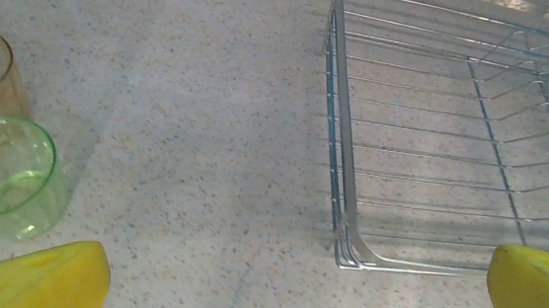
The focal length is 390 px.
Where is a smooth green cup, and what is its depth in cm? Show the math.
Pixel: (27, 147)
Endpoints: (22, 118), (22, 239)
Size in the image = 239 − 118 = 121 px
Physical size ≈ 8.8 cm
Distance from the camera = focal length × physical size / size in the image = 390 × 8.8 / 121 = 28.4 cm
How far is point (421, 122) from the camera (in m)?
0.455
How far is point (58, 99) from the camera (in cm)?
36.0
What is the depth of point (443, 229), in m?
0.385
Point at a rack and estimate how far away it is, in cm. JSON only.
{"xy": [467, 150], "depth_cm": 45.0}
